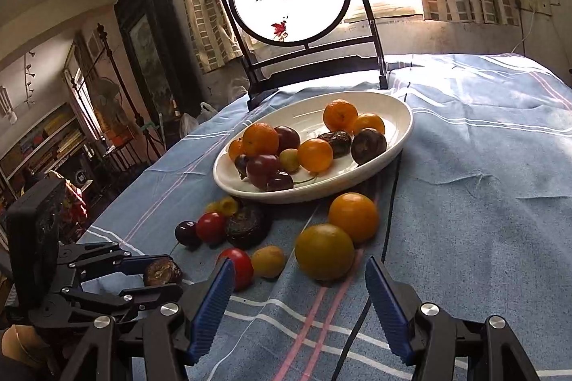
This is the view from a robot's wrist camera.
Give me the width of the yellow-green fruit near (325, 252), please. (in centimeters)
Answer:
Roughly 3.8 centimeters.
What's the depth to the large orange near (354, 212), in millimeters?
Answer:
I'd say 174 millimeters.
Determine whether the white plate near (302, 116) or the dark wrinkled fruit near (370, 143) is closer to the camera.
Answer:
the dark wrinkled fruit
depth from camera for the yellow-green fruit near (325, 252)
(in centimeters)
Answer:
About 15.1 centimeters.
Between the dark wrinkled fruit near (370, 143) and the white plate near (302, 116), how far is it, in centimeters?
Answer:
About 19.2 centimeters, straight-line.
